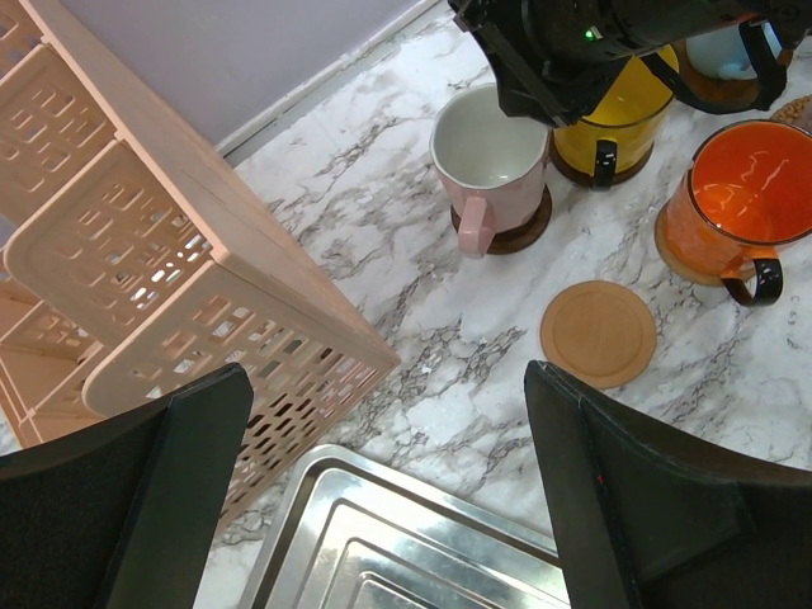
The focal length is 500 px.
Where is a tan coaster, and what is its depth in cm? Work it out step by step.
Location: (599, 329)
Edge pixels: (551, 303), (650, 361)
Apparent span = √((650 − 551)² + (361 − 303)²) = 115 px
Real span ≈ 8.9 cm
Depth = focal length × real span ÷ apparent span = 500 × 8.9 ÷ 115 = 38.7 cm
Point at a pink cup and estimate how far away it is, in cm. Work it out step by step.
Location: (486, 152)
Edge pixels: (473, 88), (515, 227)
Apparent span = √((515 − 473)² + (227 − 88)²) = 145 px
Real span ≈ 10.8 cm
Depth = focal length × real span ÷ apparent span = 500 × 10.8 ÷ 145 = 37.2 cm
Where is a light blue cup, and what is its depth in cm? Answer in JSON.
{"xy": [717, 53], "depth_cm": 40.6}
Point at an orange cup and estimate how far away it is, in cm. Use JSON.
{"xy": [740, 206], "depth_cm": 39.5}
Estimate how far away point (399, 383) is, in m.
0.438
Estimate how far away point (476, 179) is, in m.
0.372
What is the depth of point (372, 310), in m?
0.460
